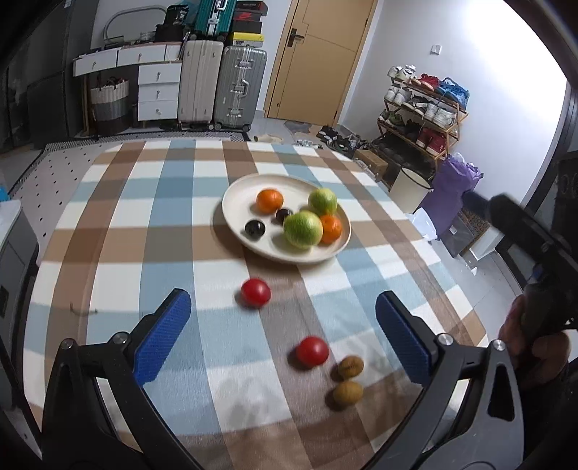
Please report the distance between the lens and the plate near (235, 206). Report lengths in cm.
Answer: 33.0 centimeters
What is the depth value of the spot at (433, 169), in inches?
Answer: 52.3 inches
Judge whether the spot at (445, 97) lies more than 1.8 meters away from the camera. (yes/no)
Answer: no
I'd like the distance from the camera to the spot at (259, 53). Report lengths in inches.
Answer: 51.6 inches
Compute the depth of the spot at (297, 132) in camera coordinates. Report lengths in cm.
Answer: 204.6 centimeters
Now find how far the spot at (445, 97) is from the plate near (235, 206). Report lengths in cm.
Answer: 154.7 centimeters
